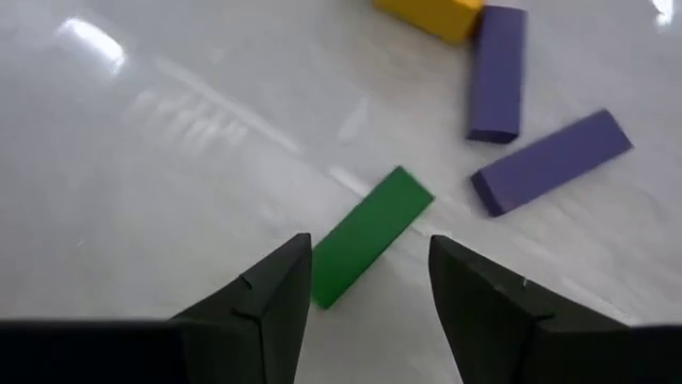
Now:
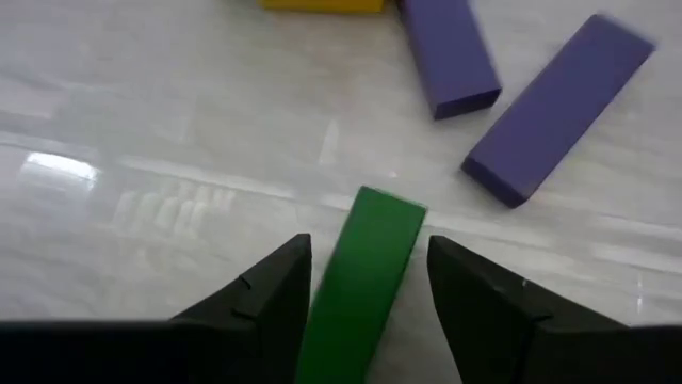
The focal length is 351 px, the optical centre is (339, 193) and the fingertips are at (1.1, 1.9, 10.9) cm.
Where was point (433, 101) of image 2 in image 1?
[470, 125]
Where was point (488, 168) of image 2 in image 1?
[487, 183]
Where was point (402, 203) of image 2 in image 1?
[418, 187]
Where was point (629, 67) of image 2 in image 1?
[608, 154]
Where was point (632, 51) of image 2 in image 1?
[615, 144]
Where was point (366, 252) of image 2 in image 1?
[370, 220]
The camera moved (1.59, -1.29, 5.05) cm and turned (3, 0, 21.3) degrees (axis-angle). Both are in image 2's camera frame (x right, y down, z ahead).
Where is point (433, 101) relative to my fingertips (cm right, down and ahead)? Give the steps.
Same point in image 1: (470, 125)
Lens distortion: small
With the camera's turn undone = (470, 125) rotated by (-3, 0, -21.3) degrees = (439, 101)
Parallax in x = 439 - 433 = 6 px, too small to triangulate
Estimated depth ≈ 13.2 cm
Right of the camera = (x - centre x) * depth / focal length = (433 - 339) * 13.2 / 351 = 3.5 cm
Down from the camera = (y - centre y) * depth / focal length = (101 - 193) * 13.2 / 351 = -3.5 cm
From the fingertips = (right, down, depth) - fingertips = (3.5, -3.5, 13.2) - (1.1, 1.9, 10.9) = (2.4, -5.4, 2.3) cm
Would closing now pinch that exact spot? no
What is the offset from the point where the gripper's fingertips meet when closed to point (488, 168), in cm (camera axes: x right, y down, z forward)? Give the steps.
Same point in image 1: (487, 183)
Lens distortion: small
With the camera's turn undone = (487, 183) rotated by (-3, 0, -21.3) degrees = (476, 148)
Parallax in y = 148 - 168 = -20 px
Pixels from centre = 148 - 193 = -45 px
Depth = (focal length * move down - pixels from centre * move ahead) / parallax = (351 * (-1.29) - (-45) * 5.05) / (-20) = (-452.79 - (-227.25)) / (-20) = -225.54 / (-20) = 11.3 cm
Right of the camera = (x - centre x) * depth / focal length = (488 - 339) * 11.3 / 351 = 4.8 cm
Down from the camera = (y - centre y) * depth / focal length = (168 - 193) * 11.3 / 351 = -0.8 cm
From the fingertips = (right, down, depth) - fingertips = (4.8, -0.8, 11.3) - (1.1, 1.9, 10.9) = (3.7, -2.7, 0.4) cm
Would closing now pinch that exact spot? no
